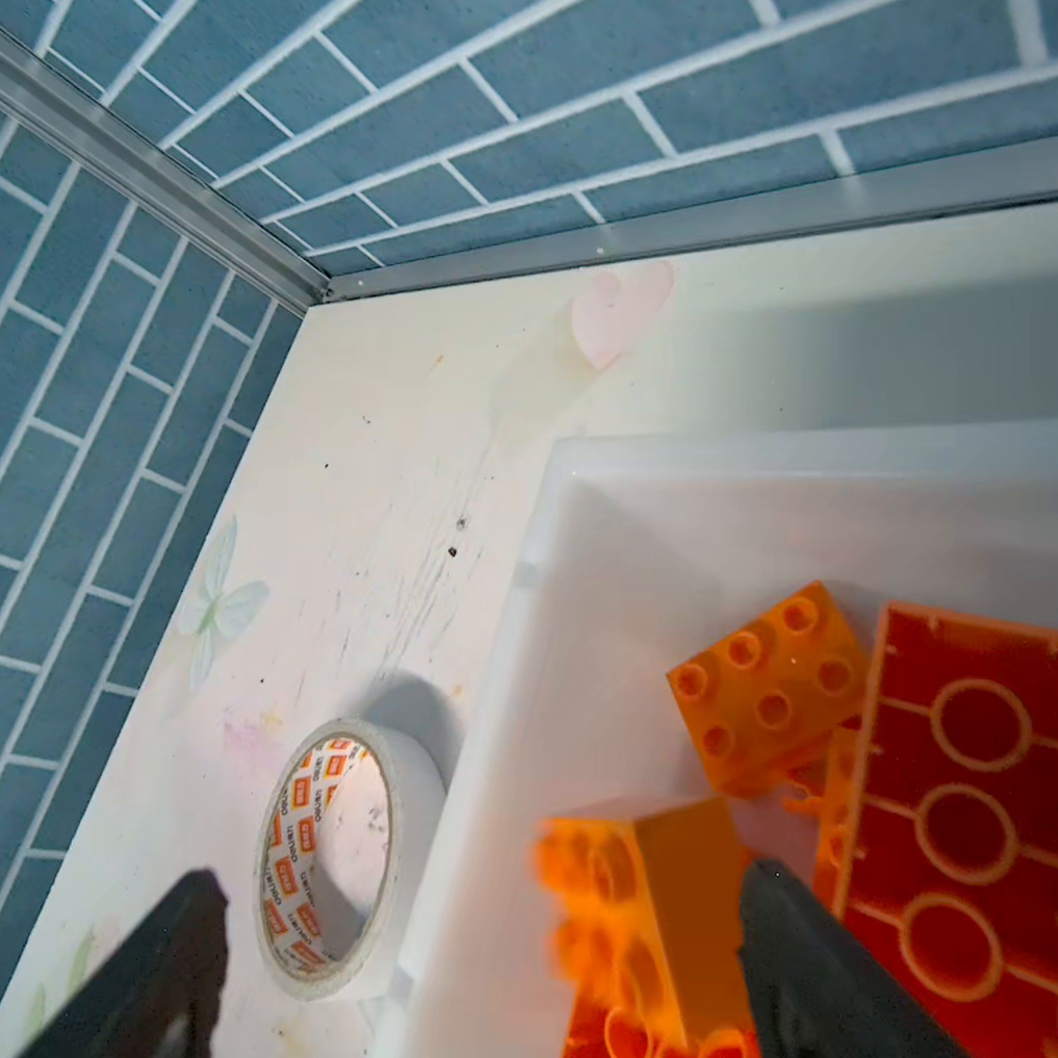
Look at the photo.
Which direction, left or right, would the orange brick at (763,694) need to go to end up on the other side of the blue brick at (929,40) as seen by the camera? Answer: Right.
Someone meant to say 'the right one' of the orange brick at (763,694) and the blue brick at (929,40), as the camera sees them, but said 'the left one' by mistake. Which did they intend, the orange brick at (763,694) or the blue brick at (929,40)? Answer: The blue brick.
